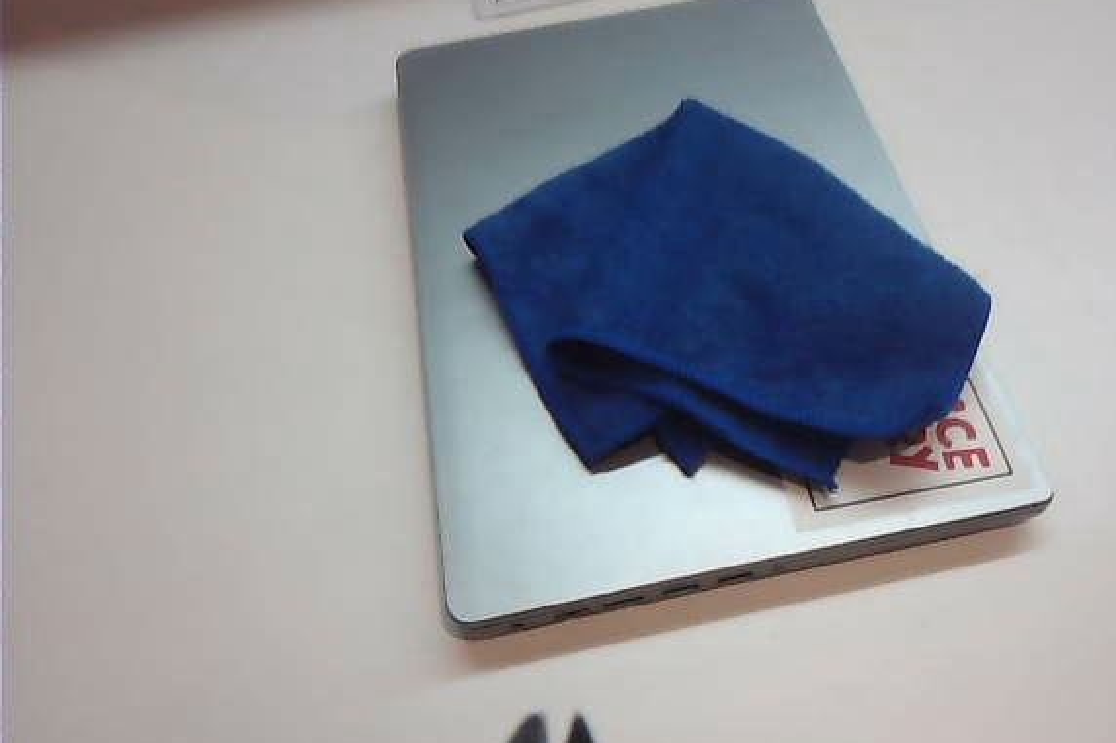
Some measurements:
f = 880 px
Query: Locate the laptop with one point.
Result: 506,453
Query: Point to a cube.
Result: I can't answer that: there isn't a cube in the photo.
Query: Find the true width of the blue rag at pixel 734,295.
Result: I'd put it at 160mm.
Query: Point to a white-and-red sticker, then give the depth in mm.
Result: 953,449, 338mm
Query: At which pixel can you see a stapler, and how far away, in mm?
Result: There isn't a stapler in this view.
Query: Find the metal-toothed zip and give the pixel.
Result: I don't see a metal-toothed zip.
